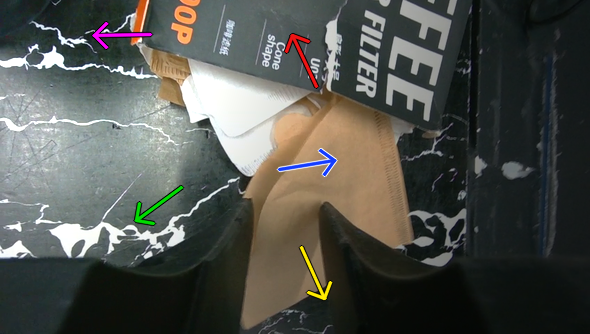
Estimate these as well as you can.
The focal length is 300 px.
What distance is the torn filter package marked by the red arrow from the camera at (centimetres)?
approximately 11.5 cm
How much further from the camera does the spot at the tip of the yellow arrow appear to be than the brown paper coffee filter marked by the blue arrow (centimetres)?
approximately 4.6 cm
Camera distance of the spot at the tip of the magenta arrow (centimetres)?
approximately 14.7 cm
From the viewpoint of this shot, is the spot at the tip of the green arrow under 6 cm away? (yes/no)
no
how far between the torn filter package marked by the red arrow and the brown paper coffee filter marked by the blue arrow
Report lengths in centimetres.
approximately 5.8 cm
